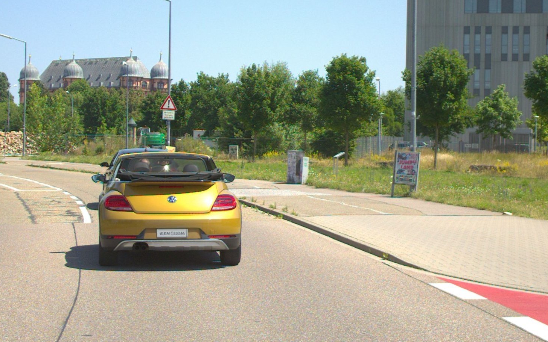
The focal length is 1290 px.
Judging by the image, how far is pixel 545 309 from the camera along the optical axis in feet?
40.7

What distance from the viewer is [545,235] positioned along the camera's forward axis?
20.2 m

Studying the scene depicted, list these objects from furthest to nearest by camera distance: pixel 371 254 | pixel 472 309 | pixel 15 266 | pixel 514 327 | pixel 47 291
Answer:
pixel 371 254 → pixel 15 266 → pixel 47 291 → pixel 472 309 → pixel 514 327

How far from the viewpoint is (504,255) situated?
17.1m

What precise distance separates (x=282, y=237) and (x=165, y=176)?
203 inches

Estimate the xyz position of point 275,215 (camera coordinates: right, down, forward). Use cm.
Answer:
(4, 95, 2753)

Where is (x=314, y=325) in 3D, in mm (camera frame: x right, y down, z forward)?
(351, 1337, 11243)

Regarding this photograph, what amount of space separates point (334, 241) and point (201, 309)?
8216 millimetres

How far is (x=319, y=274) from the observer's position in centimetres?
1557

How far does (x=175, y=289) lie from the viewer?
45.3ft

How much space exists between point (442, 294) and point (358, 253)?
15.9 ft

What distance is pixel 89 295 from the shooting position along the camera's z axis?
1328cm

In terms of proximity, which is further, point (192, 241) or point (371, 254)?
point (371, 254)

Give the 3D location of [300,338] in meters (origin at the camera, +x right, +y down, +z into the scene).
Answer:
(0.21, 1.35, 10.48)

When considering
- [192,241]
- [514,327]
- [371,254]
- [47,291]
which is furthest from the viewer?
[371,254]

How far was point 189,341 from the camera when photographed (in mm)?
10292

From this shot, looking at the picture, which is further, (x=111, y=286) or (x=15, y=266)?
(x=15, y=266)

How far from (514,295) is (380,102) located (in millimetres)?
65796

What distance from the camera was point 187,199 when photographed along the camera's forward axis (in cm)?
1525

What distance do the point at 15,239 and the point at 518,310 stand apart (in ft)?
34.5

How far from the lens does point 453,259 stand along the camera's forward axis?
16.7 metres

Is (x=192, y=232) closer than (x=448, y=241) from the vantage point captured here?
Yes

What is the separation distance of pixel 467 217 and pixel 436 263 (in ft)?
28.3
